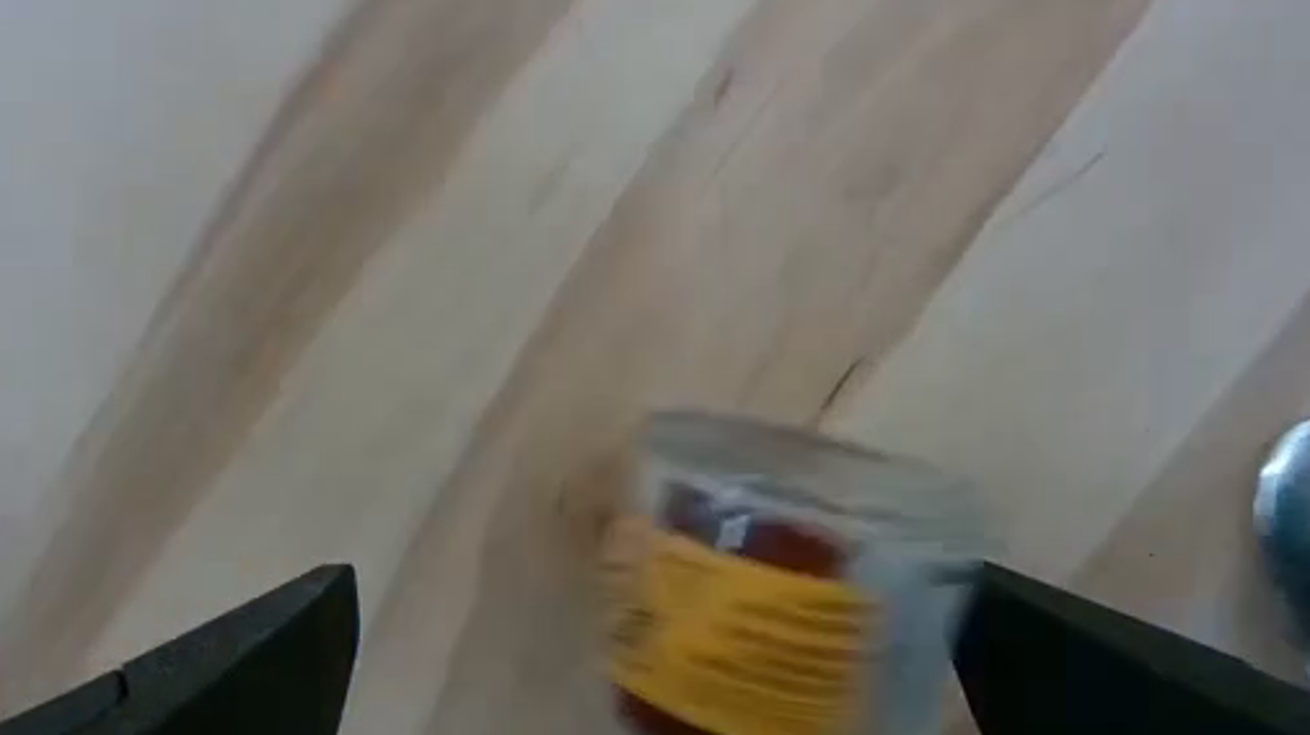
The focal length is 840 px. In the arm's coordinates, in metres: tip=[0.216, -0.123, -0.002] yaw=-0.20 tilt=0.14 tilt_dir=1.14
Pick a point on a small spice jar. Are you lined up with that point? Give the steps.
Small spice jar: pixel (803, 542)
Going straight down, the gripper lands at: (654, 596)
Offset right in the picture ≈ 0.013 m
Offset up in the picture ≈ 0.014 m
Picture right, in the arm's axes = (cos(yaw), sin(yaw)) = (cos(-0.20), sin(-0.20)) = (0.980, -0.199)
Picture up, in the arm's axes = (-sin(yaw), cos(yaw)) = (0.199, 0.980)
Move = offset right · picture right + offset up · picture up = 0.013 · (0.980, -0.199) + 0.014 · (0.199, 0.980) = (0.016, 0.011) m
New position = tip + move = (0.216, -0.123) + (0.016, 0.011) = (0.232, -0.112) m
Length of the move = √(0.016² + 0.011²) = 0.019 m
Lined up (within 0.02 m)? 0.019 < 0.02, so yes
